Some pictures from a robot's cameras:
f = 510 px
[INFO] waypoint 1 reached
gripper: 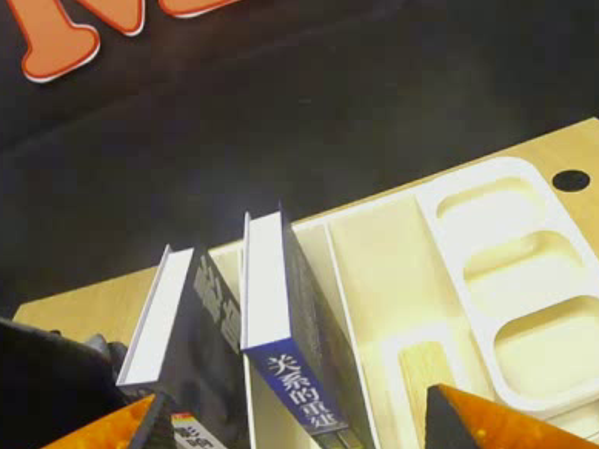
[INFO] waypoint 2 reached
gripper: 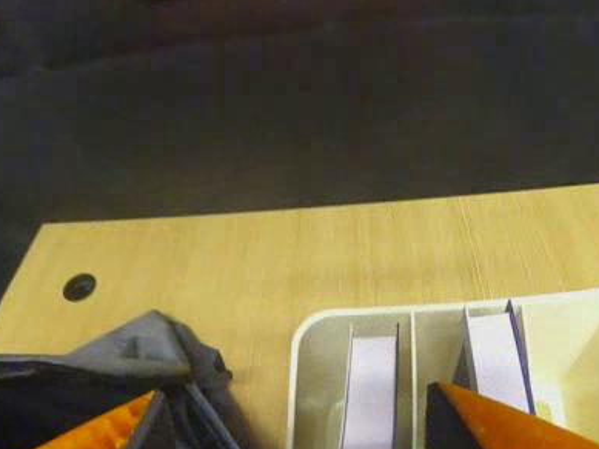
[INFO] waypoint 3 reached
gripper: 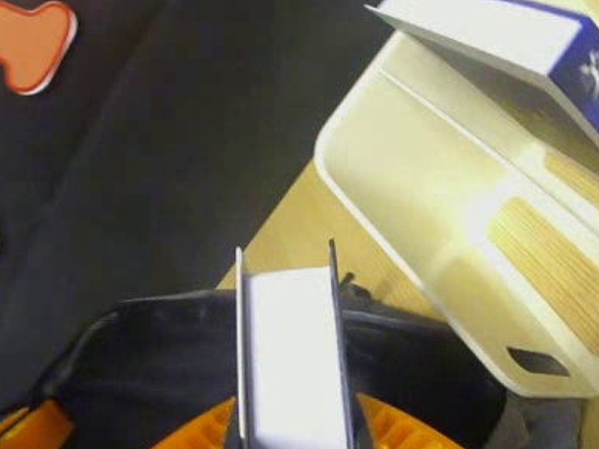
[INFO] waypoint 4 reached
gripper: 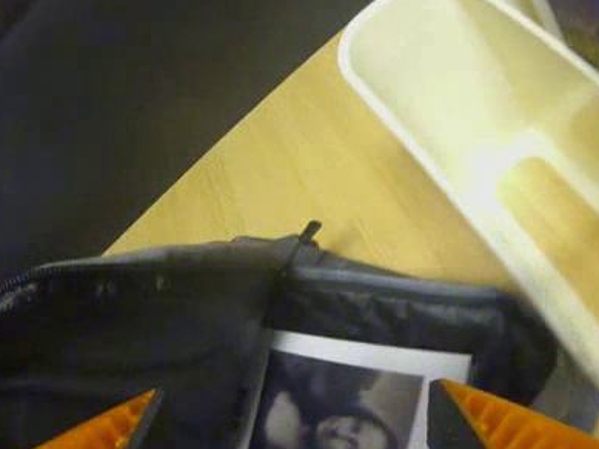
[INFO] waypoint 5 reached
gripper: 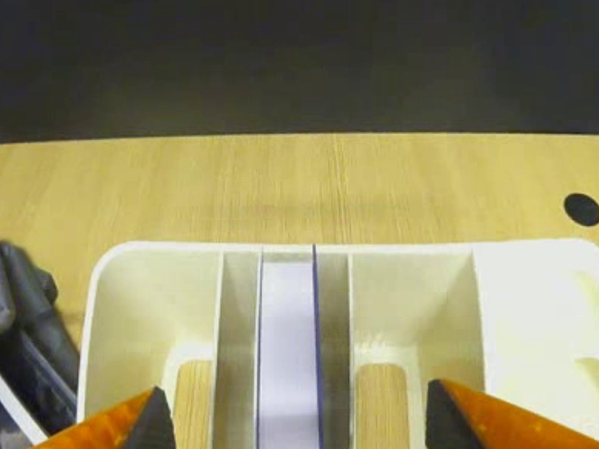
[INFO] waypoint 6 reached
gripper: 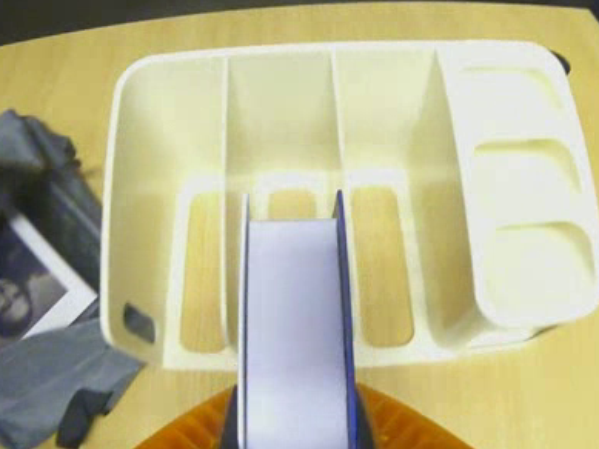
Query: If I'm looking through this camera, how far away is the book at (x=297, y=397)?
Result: 133 mm.
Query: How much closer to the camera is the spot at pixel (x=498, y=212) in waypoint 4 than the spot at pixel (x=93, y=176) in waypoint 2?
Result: 289 mm.
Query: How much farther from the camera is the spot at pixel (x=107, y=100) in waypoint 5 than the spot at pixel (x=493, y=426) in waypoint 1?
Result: 421 mm.
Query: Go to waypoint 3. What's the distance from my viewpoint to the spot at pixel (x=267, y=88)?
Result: 587 mm.
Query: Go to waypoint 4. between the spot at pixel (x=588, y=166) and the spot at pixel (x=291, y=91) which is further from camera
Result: The spot at pixel (x=291, y=91).
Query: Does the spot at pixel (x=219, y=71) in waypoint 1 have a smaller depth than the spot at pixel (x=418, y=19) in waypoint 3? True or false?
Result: False.
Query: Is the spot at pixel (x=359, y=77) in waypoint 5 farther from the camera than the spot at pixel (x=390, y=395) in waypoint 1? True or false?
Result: True.
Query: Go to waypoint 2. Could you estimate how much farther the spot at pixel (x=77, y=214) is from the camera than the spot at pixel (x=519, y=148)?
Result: 148 mm.
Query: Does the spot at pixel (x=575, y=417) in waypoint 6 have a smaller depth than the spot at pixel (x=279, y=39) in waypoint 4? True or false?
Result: True.
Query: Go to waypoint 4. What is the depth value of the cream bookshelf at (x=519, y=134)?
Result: 349 mm.
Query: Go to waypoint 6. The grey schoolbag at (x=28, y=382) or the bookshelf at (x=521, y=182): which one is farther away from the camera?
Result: The grey schoolbag.
